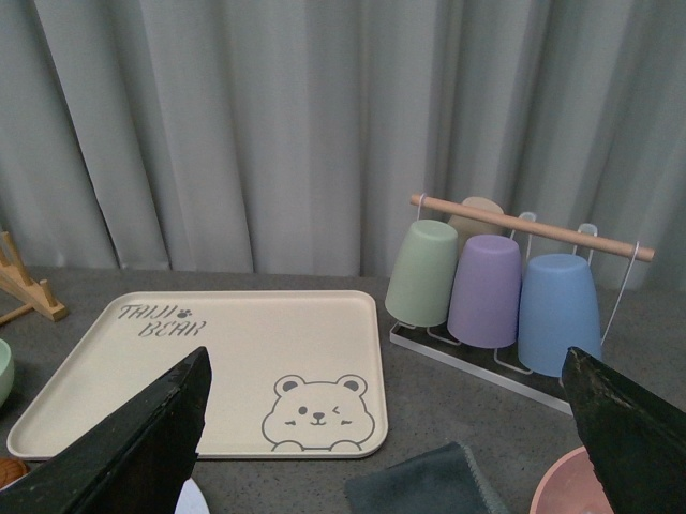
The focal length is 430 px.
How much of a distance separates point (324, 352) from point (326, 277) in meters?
0.182

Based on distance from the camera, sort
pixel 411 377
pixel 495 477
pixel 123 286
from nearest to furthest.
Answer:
pixel 495 477, pixel 411 377, pixel 123 286

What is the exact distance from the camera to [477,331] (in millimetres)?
443

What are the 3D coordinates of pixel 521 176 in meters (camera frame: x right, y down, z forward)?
(0.266, -0.129, 0.635)

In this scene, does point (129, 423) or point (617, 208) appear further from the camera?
point (617, 208)

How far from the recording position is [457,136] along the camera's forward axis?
60.7cm

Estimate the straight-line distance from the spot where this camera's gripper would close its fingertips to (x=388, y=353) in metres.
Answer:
0.439

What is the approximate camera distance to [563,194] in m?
0.608

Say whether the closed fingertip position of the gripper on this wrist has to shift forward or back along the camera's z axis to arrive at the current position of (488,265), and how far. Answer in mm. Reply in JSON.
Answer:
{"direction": "forward", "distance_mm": 322}

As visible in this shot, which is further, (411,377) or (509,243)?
(411,377)

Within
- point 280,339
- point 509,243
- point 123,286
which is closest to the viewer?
point 509,243

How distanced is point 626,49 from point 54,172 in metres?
0.789

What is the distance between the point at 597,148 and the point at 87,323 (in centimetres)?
74.2

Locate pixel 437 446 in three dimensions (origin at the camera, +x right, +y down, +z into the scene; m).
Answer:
(0.092, 0.179, 0.413)

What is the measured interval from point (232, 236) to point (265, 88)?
9.09 inches

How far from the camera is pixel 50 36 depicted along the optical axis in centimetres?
51.4

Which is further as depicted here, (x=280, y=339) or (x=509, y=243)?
(x=280, y=339)

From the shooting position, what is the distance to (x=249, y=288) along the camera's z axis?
66.1 centimetres

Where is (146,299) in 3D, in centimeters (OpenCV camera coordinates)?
(-29.4, 5.6, 63.2)

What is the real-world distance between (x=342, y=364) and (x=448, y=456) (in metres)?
0.169

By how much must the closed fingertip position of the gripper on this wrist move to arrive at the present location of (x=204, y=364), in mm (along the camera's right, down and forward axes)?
(-39, 1, -5)

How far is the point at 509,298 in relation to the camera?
0.427 m

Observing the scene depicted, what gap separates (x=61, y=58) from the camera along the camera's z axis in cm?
52.5

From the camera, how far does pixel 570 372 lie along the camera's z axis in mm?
97

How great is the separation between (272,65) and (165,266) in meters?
0.376

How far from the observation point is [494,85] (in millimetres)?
551

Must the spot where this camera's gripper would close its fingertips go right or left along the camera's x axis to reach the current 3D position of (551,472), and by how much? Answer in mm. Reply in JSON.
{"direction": "right", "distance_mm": 132}
